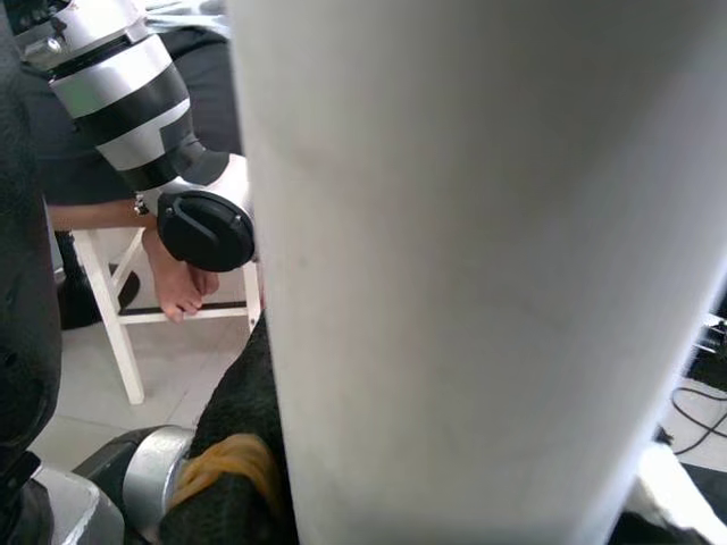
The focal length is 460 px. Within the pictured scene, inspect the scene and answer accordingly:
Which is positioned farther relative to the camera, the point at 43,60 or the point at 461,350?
the point at 43,60

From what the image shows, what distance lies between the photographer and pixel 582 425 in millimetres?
63

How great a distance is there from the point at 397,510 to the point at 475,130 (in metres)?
0.053

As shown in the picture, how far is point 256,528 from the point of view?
0.068 metres

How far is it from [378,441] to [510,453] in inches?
0.77

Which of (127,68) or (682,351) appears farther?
(127,68)

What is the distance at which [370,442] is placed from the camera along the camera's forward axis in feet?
0.204

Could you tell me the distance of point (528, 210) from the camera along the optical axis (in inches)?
2.01

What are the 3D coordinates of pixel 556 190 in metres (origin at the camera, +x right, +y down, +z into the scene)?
(0.020, -0.008, 0.048)

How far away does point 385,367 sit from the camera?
62mm

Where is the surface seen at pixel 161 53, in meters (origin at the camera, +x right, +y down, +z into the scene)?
(-0.126, -0.134, 0.287)

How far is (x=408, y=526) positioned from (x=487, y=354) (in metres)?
0.029

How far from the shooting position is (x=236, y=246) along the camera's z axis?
30.8cm

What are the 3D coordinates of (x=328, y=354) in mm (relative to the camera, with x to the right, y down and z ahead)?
(-4, 11, 59)

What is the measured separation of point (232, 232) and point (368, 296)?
0.849ft

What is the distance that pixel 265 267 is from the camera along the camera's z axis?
0.065 m

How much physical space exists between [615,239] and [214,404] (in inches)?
2.52

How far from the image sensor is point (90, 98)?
26.9 centimetres

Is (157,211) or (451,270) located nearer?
(451,270)

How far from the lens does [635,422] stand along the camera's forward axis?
0.063 meters
